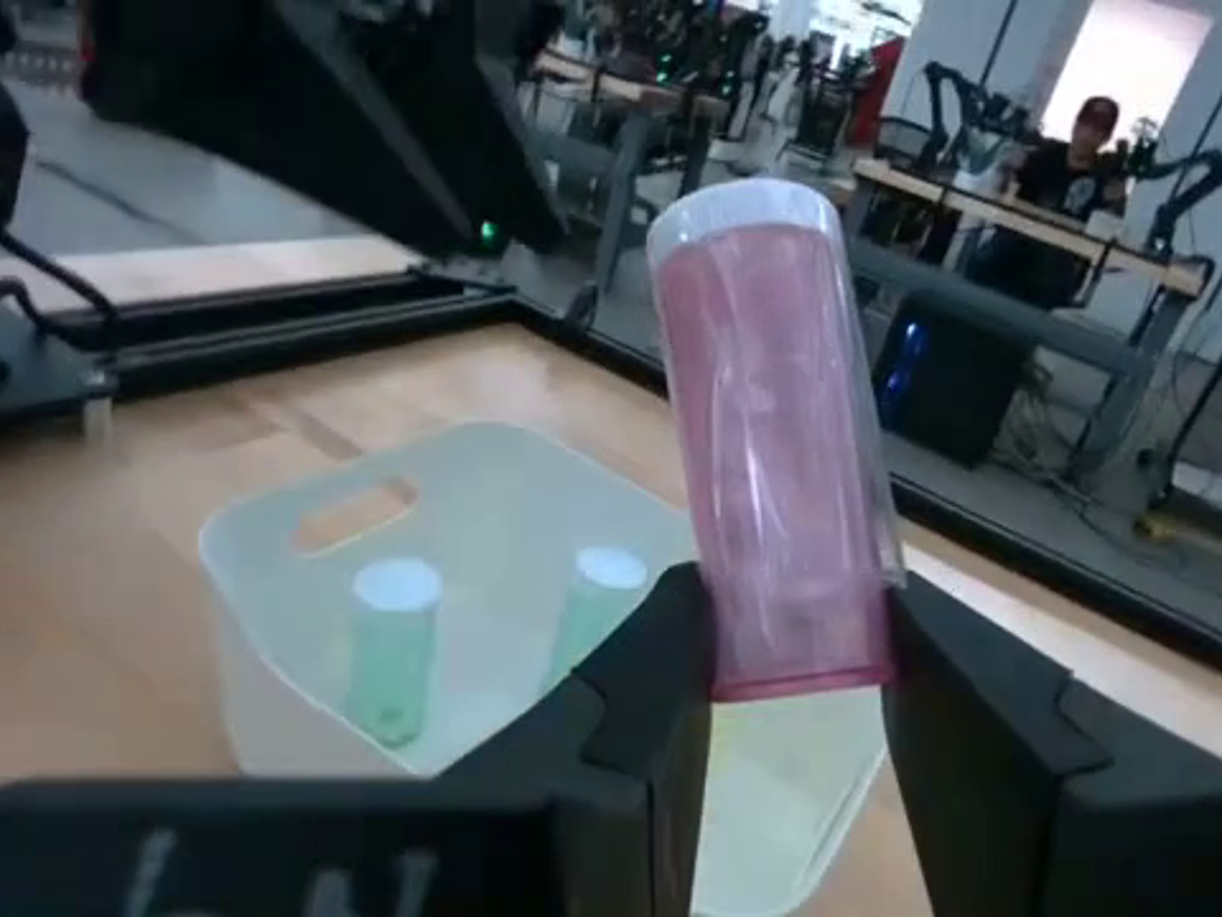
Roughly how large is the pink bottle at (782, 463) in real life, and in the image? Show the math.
Real span ≈ 6.5 cm
Endpoints: (740, 181), (817, 690)
Apparent span = sqrt((817 - 740)^2 + (690 - 181)^2) = 515 px
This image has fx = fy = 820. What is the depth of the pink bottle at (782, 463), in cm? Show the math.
Depth = focal length * real span / apparent span = 820 * 6.5 / 515 = 10.3 cm
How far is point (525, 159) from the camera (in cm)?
23.3
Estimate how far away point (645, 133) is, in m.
3.602
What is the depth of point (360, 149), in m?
0.186
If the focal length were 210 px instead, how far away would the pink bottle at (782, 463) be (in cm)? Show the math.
Depth = focal length * real span / apparent span = 210 * 6.5 / 515 = 2.7 cm
